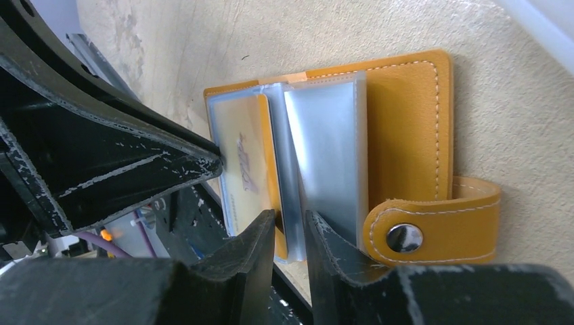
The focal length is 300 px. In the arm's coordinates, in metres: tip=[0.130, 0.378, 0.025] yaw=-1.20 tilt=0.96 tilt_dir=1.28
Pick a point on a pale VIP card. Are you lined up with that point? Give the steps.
Pale VIP card: at (233, 113)
Where the gripper would land if lowered straight down: (288, 218)
Gap right in the image ≈ -0.039 m
Gap up in the image ≈ 0.049 m
Image right, in the arm's axes = (cos(yaw), sin(yaw)) = (cos(-1.20), sin(-1.20)) = (0.362, -0.932)
Image up, in the arm's axes = (-sin(yaw), cos(yaw)) = (0.932, 0.362)
Move = gap right * image right + gap up * image up = -0.039 * (0.362, -0.932) + 0.049 * (0.932, 0.362) = (0.032, 0.054) m
Goal = tip + move = (0.130, 0.378) + (0.032, 0.054) = (0.162, 0.432) m
Length of the move = sqrt(0.032^2 + 0.054^2) = 0.063 m
Lined up (within 0.02 m)? 0.063 >= 0.02, so no
